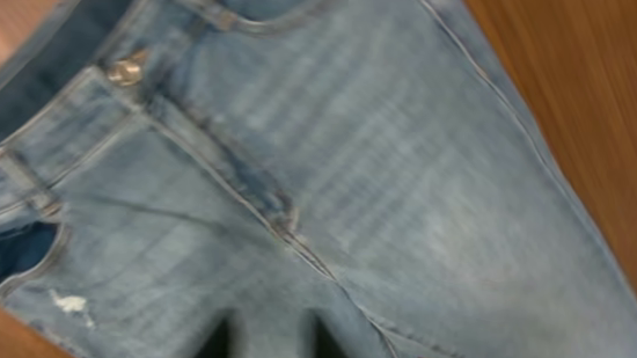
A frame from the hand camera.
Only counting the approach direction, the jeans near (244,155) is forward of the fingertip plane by 20.2 cm.
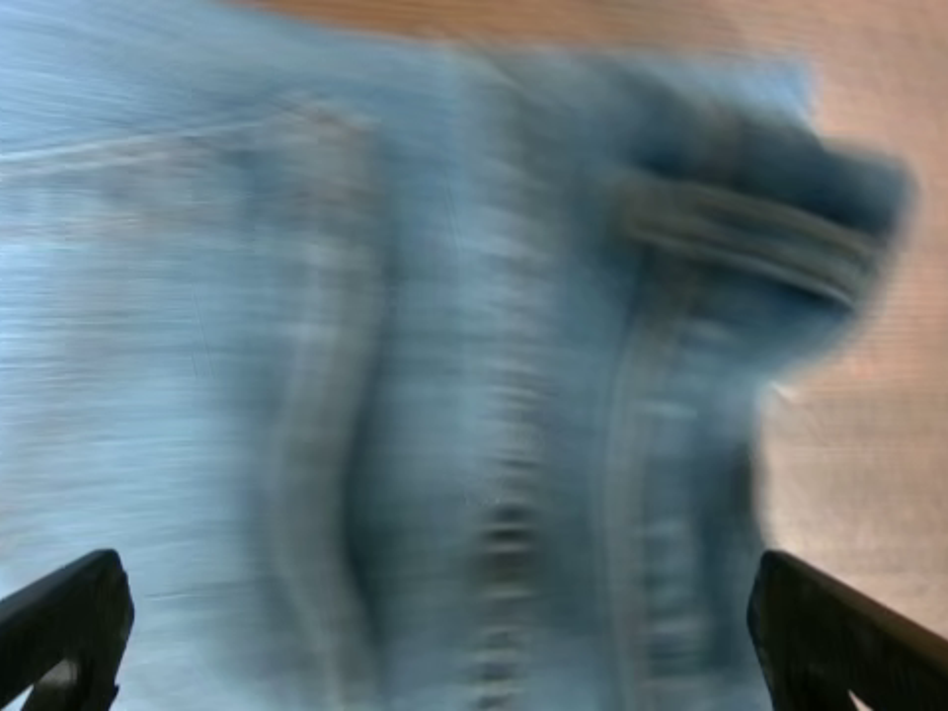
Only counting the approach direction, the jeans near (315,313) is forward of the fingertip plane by 9.3 cm.
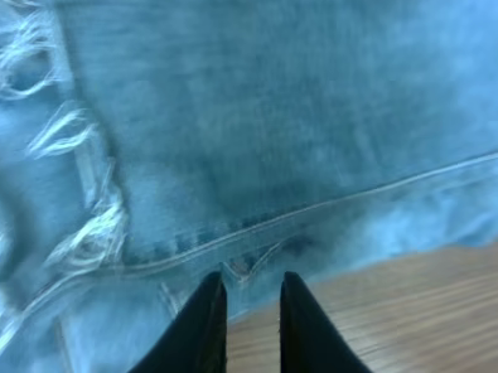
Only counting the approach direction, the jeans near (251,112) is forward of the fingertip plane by 16.3 cm.
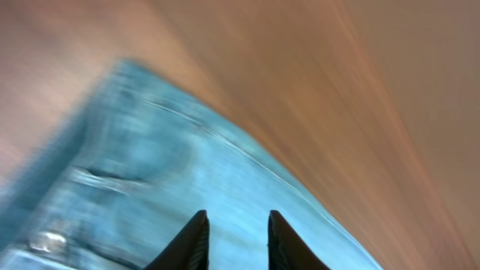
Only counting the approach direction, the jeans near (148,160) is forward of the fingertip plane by 15.9 cm.
